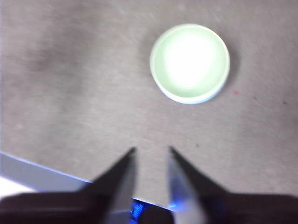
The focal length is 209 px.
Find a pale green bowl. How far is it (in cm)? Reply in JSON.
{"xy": [189, 61], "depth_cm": 45.4}
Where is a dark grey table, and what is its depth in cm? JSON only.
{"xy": [70, 84], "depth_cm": 50.4}
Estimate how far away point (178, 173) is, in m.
0.098
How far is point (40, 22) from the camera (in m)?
0.571
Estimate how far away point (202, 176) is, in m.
0.094
